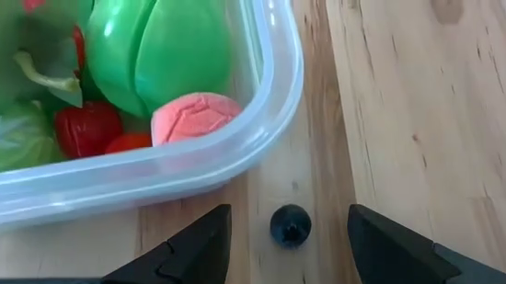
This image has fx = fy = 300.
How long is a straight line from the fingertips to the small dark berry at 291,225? About 0.1 inches from the small dark berry at 291,225.
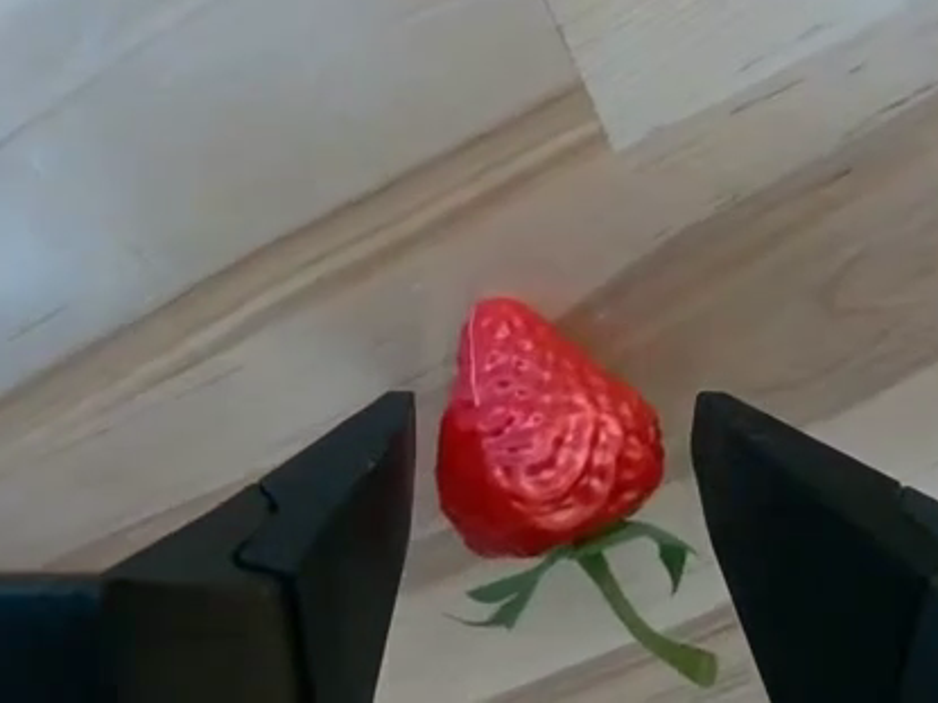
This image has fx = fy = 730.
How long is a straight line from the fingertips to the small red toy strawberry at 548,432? About 0.7 inches from the small red toy strawberry at 548,432.
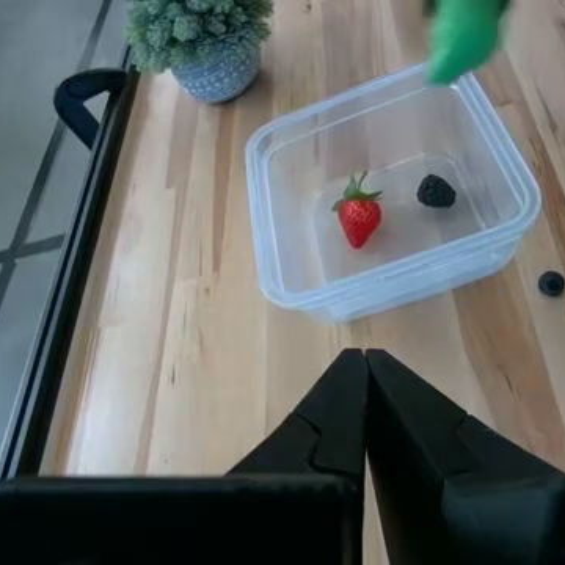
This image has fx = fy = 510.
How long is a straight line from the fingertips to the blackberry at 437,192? About 10.8 inches from the blackberry at 437,192.
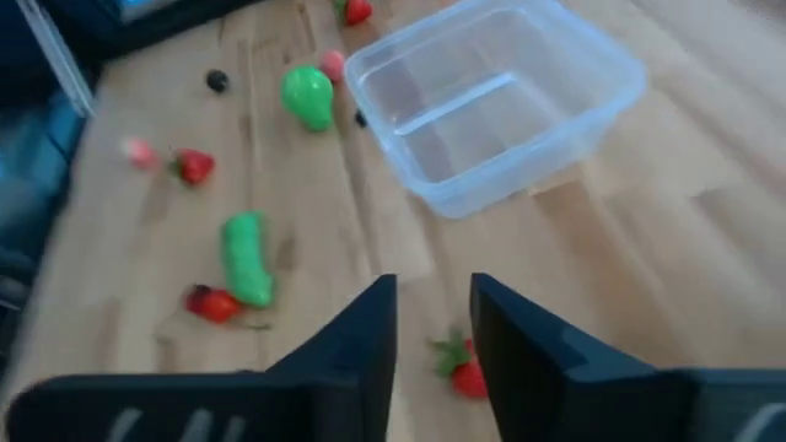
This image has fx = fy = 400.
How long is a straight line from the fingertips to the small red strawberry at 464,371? About 5.9 inches from the small red strawberry at 464,371.
